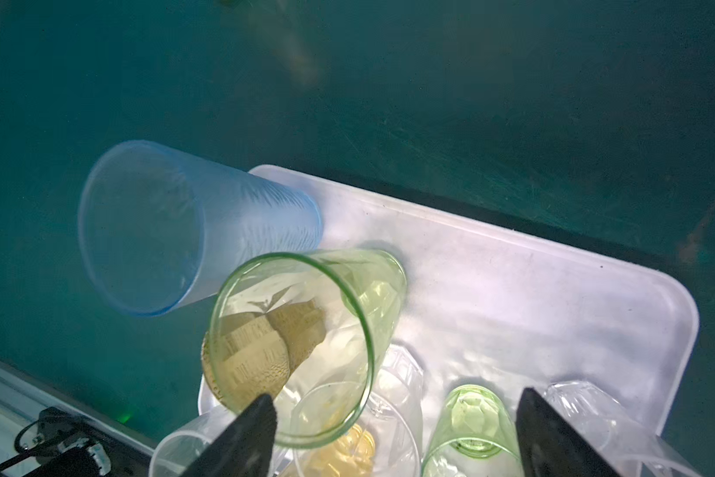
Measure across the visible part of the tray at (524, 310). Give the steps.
Real size ≈ 18.6 cm
Opposite edges: (423, 437), (481, 222)
Apparent size = √((481 - 423)² + (437 - 222)²) = 223 px
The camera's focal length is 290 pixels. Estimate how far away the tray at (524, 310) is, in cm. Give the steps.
Distance from the camera = focal length · real size / apparent size = 290 · 18.6 / 223 = 24.2 cm
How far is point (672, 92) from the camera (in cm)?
20.9
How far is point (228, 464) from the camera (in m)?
0.069
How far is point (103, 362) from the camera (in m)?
0.358
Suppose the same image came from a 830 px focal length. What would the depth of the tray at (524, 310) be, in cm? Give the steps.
Distance from the camera = focal length · real size / apparent size = 830 · 18.6 / 223 = 69.2 cm
